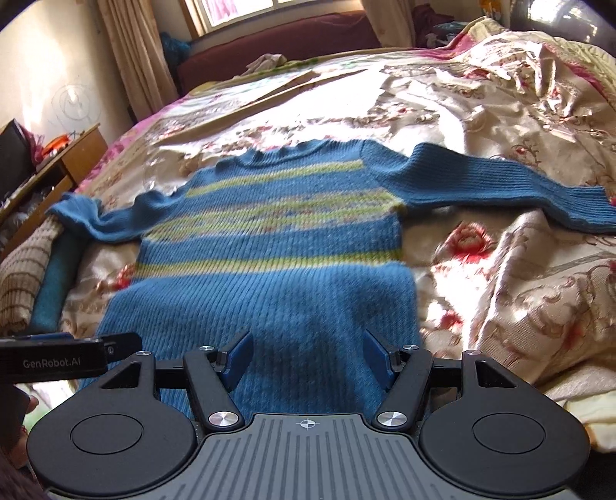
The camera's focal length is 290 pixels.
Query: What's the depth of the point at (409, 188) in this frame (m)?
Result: Approximately 0.291m.
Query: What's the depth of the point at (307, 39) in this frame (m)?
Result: Approximately 1.583m.
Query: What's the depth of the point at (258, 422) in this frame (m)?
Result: Approximately 0.056m.
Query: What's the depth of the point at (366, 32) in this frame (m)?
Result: Approximately 1.501m.
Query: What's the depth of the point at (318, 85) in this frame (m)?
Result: Approximately 0.728m.
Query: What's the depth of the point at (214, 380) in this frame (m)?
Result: Approximately 0.074m.
